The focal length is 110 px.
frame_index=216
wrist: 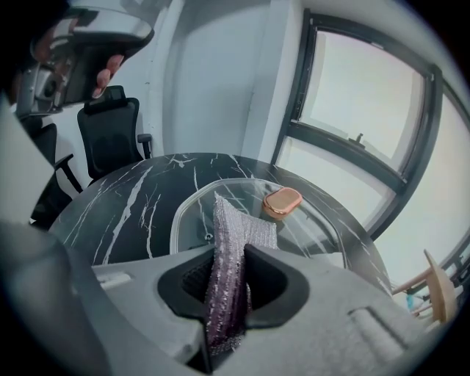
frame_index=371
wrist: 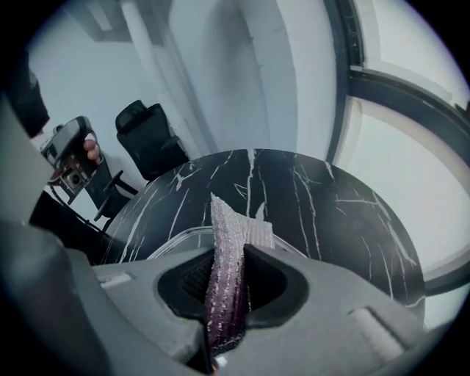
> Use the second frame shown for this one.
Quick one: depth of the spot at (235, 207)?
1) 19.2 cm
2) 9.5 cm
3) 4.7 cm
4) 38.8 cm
1
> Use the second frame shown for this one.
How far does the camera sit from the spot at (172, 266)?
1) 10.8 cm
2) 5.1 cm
2
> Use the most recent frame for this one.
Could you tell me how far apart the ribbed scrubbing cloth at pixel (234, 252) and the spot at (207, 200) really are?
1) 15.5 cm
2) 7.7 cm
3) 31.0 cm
1
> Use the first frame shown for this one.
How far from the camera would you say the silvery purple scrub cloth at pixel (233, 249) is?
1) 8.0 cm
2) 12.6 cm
1
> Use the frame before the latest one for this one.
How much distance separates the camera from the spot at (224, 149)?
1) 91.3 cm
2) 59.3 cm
2
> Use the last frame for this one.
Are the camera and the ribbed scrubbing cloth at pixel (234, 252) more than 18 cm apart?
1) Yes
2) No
2
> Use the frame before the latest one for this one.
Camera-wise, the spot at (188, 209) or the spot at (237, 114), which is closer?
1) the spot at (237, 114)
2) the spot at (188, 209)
2
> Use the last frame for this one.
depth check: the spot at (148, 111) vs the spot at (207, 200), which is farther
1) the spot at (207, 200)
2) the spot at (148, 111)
2
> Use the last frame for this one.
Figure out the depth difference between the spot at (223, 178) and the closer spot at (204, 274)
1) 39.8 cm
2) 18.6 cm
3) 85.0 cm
2
